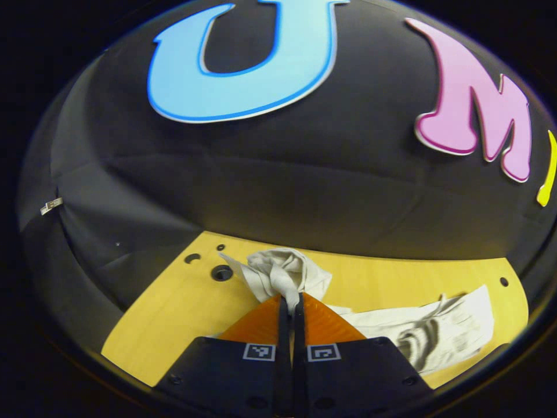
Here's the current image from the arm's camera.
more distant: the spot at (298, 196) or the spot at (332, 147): spot at (298, 196)
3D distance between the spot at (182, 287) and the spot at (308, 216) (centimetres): 31.7
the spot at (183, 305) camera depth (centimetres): 28.4
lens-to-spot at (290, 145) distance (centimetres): 24.5
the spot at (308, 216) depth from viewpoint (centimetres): 35.0
